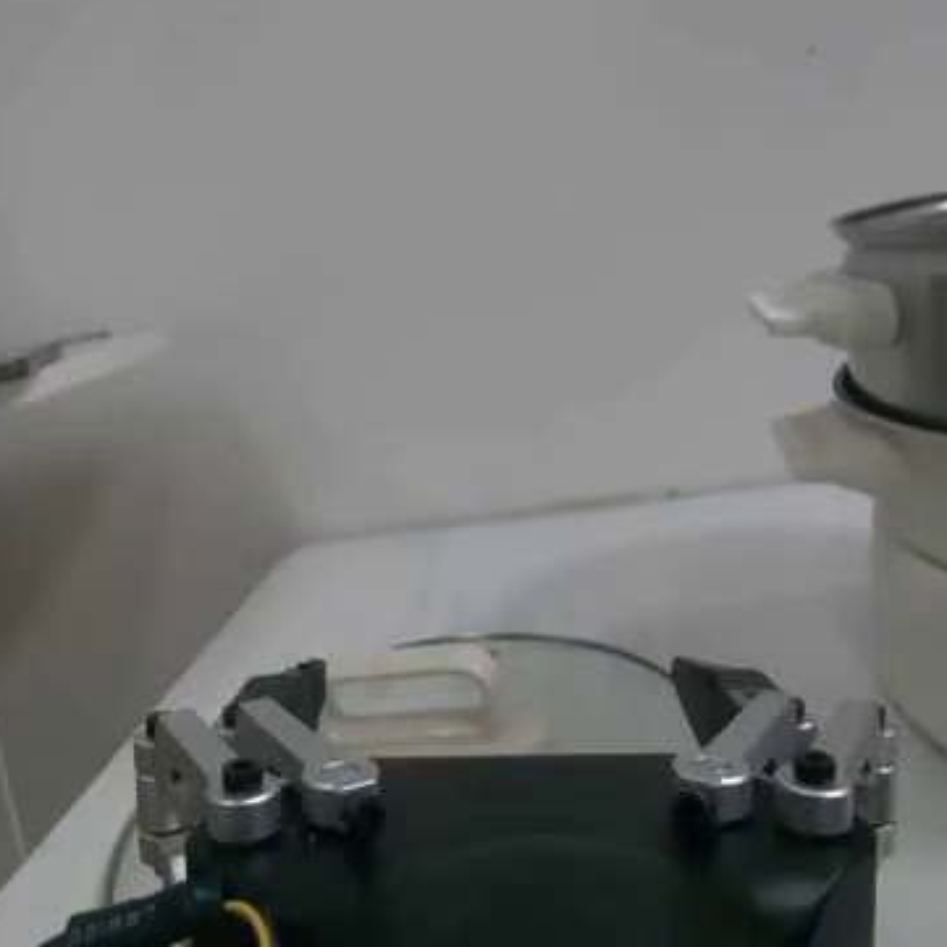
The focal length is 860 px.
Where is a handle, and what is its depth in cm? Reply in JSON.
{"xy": [835, 308], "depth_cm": 32.7}
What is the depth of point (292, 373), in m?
0.741
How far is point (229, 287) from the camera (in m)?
0.727
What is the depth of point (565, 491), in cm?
73.9
